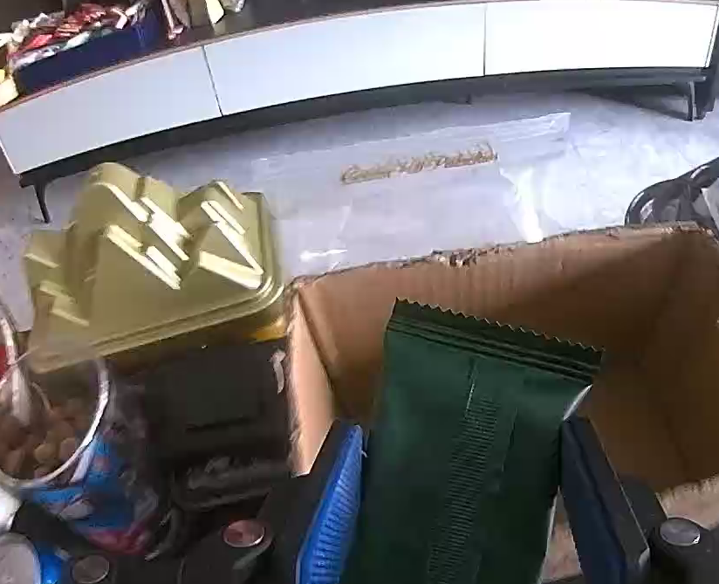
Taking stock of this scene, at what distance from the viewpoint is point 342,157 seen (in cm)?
32.5

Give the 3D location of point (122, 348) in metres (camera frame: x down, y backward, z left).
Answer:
(0.037, -0.341, 0.164)

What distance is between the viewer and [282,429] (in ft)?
0.997

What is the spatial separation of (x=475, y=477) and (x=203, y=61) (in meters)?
1.238

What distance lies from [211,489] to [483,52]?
117.0cm

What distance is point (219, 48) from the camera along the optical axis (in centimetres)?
111.4

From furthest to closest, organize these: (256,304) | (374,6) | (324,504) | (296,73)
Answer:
(296,73) → (374,6) → (256,304) → (324,504)

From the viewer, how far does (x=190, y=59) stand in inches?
44.28

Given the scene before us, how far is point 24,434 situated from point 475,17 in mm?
1176

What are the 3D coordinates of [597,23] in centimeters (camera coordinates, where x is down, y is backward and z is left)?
(-66.7, -109.7, -55.3)

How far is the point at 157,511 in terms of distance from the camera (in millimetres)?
310

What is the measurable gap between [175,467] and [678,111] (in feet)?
5.311

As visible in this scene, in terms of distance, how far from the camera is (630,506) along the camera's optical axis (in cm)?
7.6

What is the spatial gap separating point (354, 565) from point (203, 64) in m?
1.244

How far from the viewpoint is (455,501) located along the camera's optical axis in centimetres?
10.6

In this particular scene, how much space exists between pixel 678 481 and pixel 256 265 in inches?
12.61

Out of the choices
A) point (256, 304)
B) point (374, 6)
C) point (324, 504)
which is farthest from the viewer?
point (374, 6)

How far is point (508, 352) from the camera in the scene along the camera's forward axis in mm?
122

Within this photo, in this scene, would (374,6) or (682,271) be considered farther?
(374,6)

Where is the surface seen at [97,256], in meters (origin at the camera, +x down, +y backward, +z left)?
(-0.023, -0.319, 0.172)

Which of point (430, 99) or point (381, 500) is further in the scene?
point (430, 99)

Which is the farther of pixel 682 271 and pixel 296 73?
pixel 296 73

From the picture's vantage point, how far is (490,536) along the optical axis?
0.101 meters
